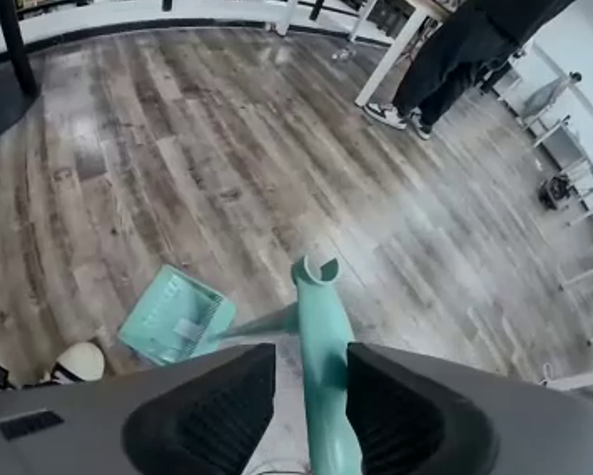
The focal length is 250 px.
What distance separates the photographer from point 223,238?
807 millimetres

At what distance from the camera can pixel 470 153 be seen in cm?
189.1

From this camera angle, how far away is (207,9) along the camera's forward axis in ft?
4.390

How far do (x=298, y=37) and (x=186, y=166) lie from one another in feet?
5.438

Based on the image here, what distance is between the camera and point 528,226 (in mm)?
1767

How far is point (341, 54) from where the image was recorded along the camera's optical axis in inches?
66.64

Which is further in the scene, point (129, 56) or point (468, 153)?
point (468, 153)

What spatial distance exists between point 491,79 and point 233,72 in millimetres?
5489

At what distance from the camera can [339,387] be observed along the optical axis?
10.2 cm

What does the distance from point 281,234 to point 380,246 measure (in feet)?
1.401

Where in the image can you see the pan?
(172, 315)

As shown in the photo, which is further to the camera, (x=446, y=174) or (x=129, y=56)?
(x=446, y=174)

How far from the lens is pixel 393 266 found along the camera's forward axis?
0.998m

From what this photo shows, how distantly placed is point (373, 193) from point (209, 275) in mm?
815

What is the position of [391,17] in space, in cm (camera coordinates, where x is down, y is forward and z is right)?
(-273.8, 236.4, 116.7)

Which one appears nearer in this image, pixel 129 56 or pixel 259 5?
pixel 129 56

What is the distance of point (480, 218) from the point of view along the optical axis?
4.749ft

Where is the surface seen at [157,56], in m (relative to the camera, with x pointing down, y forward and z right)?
(-0.954, 1.070, -0.759)

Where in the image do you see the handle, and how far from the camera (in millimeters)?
(326, 380), 103 millimeters
